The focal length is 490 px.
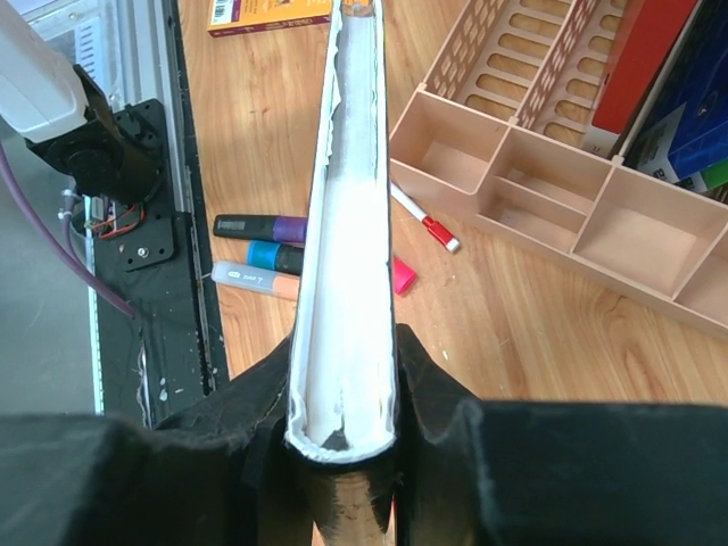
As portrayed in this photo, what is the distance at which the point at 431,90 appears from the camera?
1.348 feet

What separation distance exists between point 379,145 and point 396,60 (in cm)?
43.8

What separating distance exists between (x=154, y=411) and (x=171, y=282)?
13.2cm

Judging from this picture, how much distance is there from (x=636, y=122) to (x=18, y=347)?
0.657 meters

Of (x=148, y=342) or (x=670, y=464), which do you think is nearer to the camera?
(x=670, y=464)

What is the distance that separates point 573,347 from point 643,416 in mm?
405

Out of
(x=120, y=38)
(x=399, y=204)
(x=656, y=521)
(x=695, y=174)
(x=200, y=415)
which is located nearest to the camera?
(x=656, y=521)

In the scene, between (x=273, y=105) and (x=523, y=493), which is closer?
(x=523, y=493)

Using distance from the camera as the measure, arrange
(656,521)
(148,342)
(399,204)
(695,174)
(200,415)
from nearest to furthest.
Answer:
(656,521), (200,415), (695,174), (399,204), (148,342)

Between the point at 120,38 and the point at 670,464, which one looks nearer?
the point at 670,464

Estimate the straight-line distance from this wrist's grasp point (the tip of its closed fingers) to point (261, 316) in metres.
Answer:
0.355

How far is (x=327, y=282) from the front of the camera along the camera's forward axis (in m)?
0.092

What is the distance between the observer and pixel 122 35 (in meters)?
0.620

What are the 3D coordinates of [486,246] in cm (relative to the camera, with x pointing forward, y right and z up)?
(44.1, 11.1, 2.4)

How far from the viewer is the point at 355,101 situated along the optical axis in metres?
0.124

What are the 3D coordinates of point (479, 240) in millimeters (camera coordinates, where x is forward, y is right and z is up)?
(444, 106, 30)

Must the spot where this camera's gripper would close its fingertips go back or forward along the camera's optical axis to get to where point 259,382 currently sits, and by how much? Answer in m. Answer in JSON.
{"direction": "back", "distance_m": 0.057}

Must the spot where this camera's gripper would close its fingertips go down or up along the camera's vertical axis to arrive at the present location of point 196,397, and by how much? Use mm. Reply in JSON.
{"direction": "down", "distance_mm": 107}

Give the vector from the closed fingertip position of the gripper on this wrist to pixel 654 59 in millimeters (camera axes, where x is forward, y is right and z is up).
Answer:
(105, 158, 132)

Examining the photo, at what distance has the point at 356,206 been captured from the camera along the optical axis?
0.103 metres

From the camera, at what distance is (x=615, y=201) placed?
38.5 cm

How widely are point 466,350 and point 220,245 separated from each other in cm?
27.7

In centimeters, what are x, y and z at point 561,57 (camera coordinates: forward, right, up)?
(40.8, 16.8, 18.4)

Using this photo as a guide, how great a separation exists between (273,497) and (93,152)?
448 millimetres

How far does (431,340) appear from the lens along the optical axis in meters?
0.437

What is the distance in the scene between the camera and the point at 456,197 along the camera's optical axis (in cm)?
38.8

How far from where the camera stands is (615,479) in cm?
3.1
